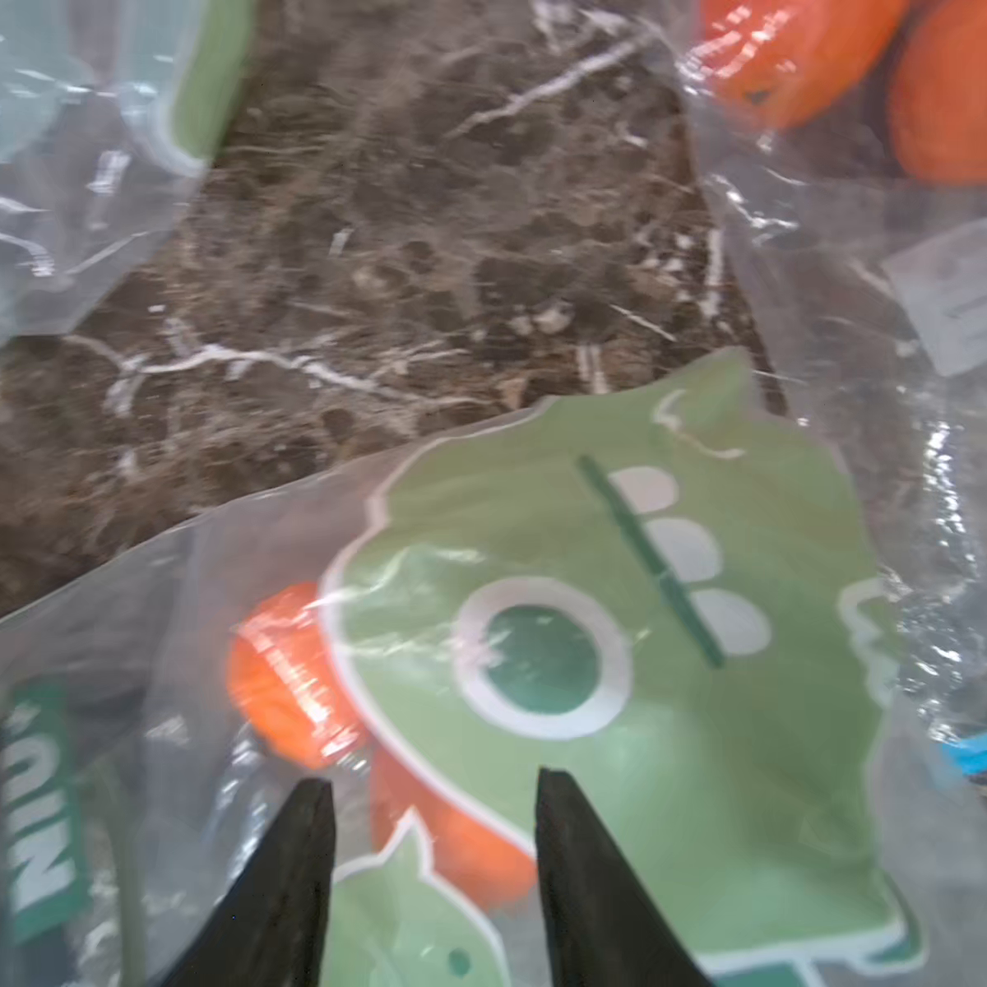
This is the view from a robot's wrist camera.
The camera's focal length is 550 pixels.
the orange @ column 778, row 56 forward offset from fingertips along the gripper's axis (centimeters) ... 17
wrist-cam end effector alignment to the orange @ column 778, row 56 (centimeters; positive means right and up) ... (+12, +13)
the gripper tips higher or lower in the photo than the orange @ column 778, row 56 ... lower
